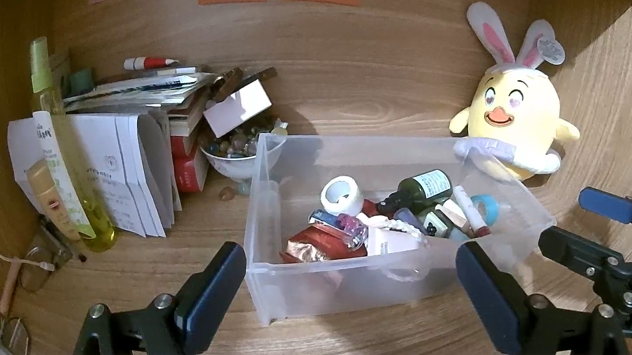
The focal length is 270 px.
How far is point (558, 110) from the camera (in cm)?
30.0
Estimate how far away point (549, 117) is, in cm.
29.8
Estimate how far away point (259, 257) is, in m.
0.15
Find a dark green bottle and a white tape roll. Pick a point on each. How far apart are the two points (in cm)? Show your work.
Dark green bottle: at (421, 192), depth ~ 27.3 cm
White tape roll: at (340, 196), depth ~ 26.4 cm
Difference in the image plane ~ 8.3 cm
Depth difference = 27.3 - 26.4 = 0.9 cm
Straight-line distance = sqrt(difference in the image plane**2 + depth difference**2) = sqrt(8.3**2 + 0.9**2) = 8.3 cm
